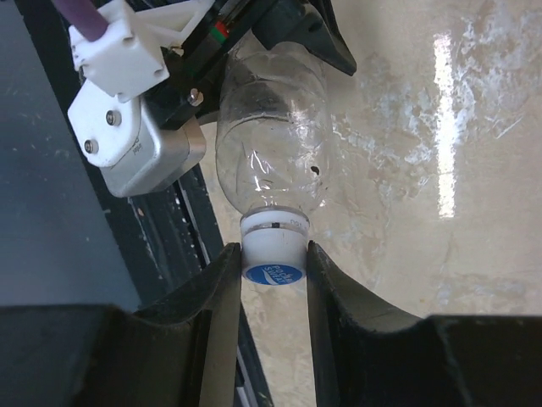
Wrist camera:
How far does the camera sit from the spot at pixel (461, 287)? No need to be exact.
I'd estimate 0.32 meters.
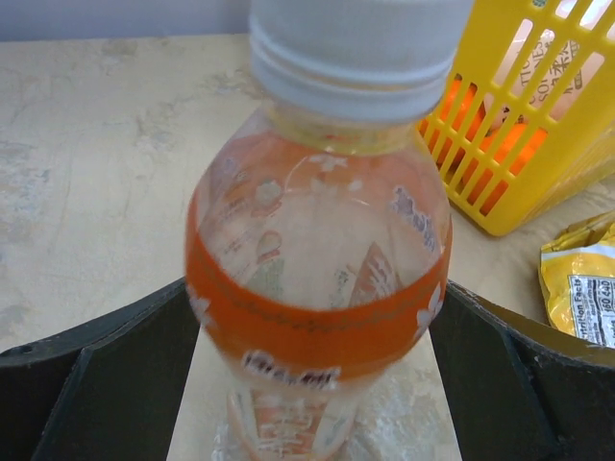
How far does the camera sit from the spot at pixel (258, 357)? No need to be exact.
I'd estimate 0.08 meters.
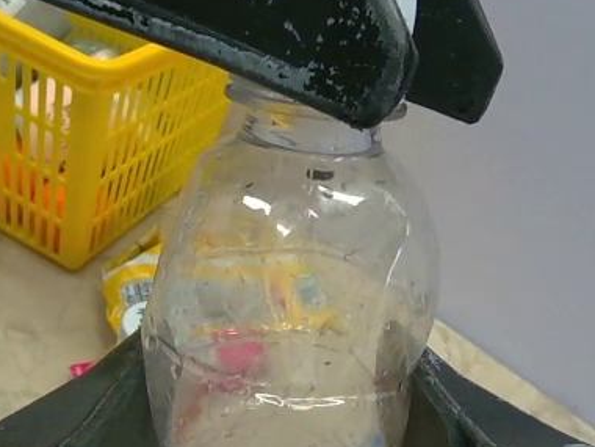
How far does the camera sit from the spot at pixel (262, 187)? No need to be exact.
I'd estimate 0.10 meters.
